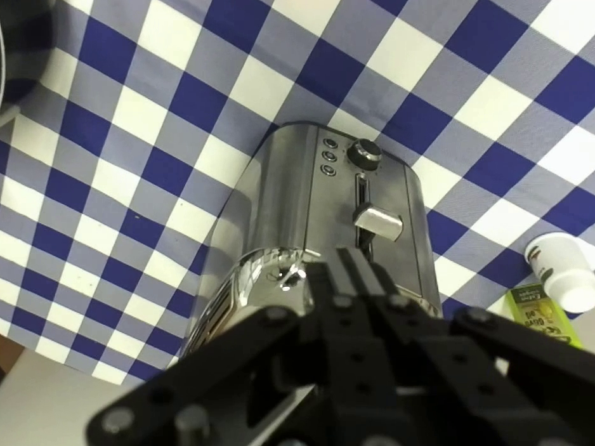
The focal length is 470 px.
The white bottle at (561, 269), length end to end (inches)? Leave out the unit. 3
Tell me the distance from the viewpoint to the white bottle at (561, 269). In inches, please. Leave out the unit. 16
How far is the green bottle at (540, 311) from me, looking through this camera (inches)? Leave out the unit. 18
